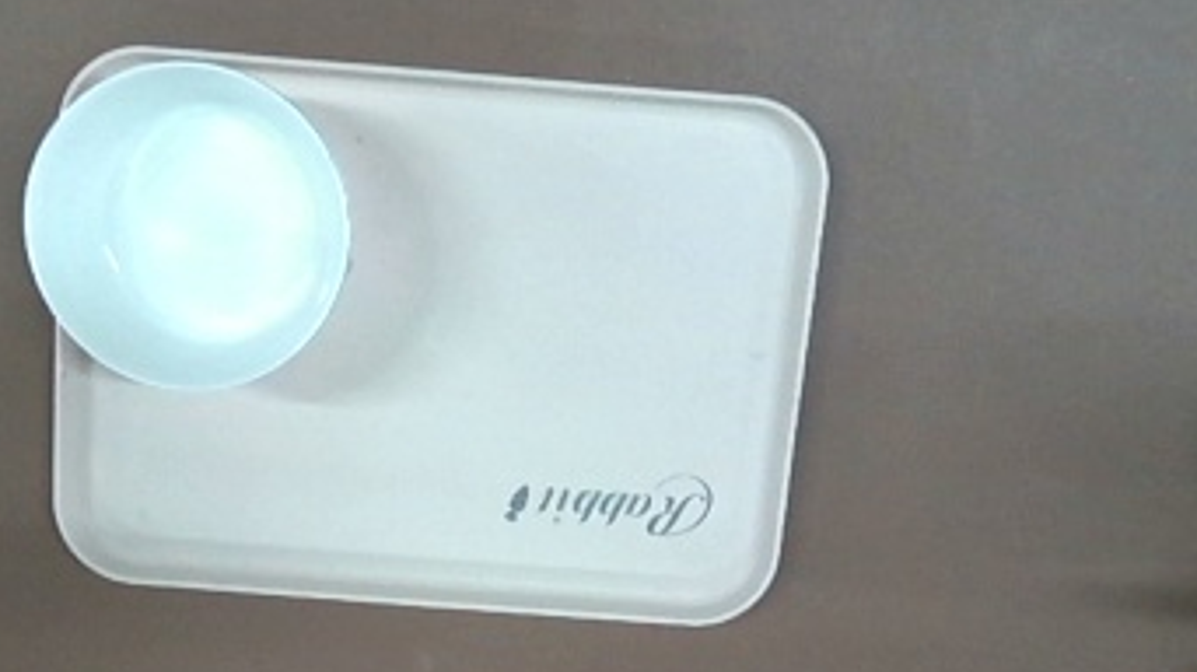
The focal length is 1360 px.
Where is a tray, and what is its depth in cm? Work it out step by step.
Position in the image: (533, 414)
Edge pixels: (410, 605), (452, 74)
Span in pixels = sqrt((452 - 410)^2 + (605 - 74)^2) = 533 px
Real span: about 22.1 cm
Distance from the camera = focal length * real span / span in pixels = 1360 * 22.1 / 533 = 56.4 cm
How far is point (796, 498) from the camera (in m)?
0.579
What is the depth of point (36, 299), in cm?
55.9
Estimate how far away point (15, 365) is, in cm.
56.5
